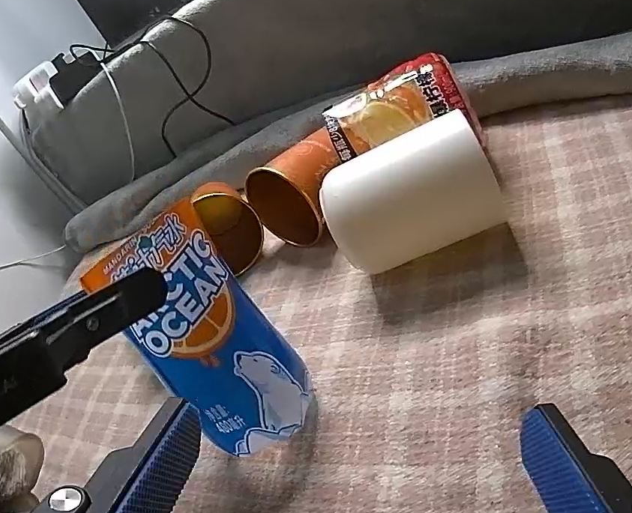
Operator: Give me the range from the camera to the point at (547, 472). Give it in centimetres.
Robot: 9 centimeters
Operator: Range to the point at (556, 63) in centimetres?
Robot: 28 centimeters
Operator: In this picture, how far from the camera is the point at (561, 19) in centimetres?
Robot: 31 centimeters
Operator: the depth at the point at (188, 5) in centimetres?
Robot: 41 centimeters
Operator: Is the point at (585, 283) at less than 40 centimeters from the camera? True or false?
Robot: True
